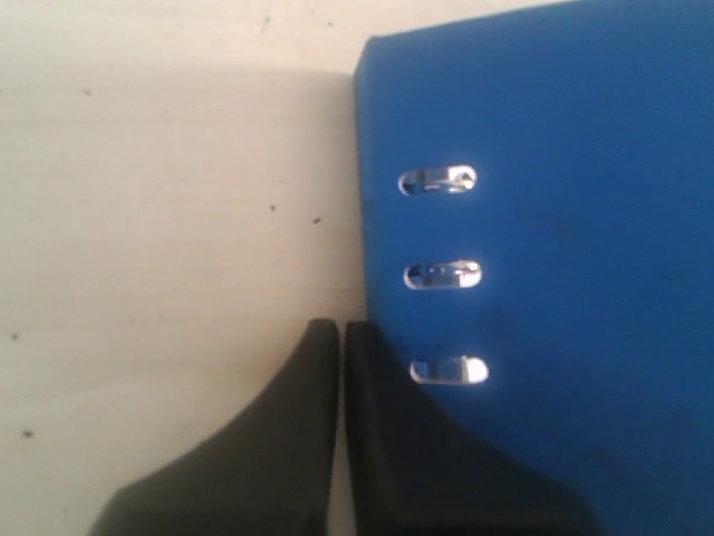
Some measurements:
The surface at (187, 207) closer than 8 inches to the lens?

yes

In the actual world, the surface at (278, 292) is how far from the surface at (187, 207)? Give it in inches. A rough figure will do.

1 inch

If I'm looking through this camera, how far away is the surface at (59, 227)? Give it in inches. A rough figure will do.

4 inches

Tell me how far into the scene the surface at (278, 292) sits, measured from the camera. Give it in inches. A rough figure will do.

5 inches

